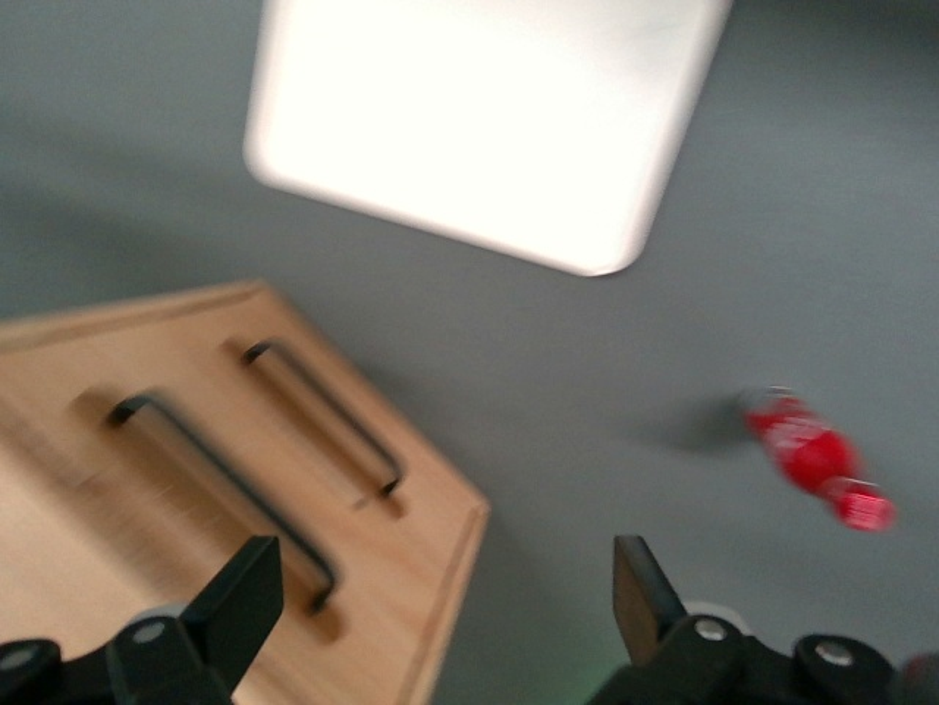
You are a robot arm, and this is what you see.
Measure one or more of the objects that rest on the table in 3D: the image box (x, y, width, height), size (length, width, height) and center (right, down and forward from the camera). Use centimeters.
- red soda bottle: [742, 386, 153, 146]; [4.7, 4.0, 19.2]; [26.6, 7.2, 44.8] cm

